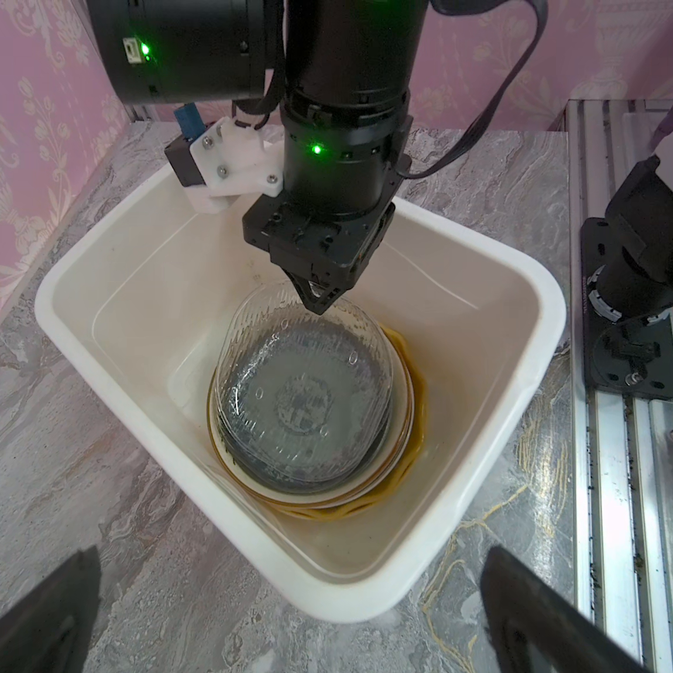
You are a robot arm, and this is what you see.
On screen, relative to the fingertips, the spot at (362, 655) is lower.
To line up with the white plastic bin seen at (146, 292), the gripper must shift left.
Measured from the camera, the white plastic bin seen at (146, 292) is 15.2 inches away.
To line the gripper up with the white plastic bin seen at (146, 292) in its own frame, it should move 5.5 inches to the left and 1.7 inches down.
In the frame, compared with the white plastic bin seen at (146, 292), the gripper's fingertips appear lower.
